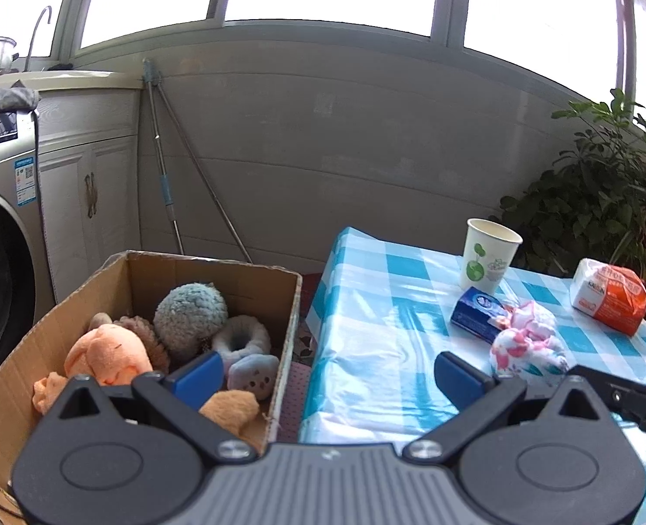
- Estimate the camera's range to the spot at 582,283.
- 351 mm
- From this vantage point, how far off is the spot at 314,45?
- 810 mm
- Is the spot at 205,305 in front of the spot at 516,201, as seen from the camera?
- yes
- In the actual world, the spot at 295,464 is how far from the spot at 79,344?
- 238 mm
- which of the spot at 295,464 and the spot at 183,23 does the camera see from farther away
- the spot at 183,23
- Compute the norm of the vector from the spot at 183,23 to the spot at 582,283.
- 1277 mm
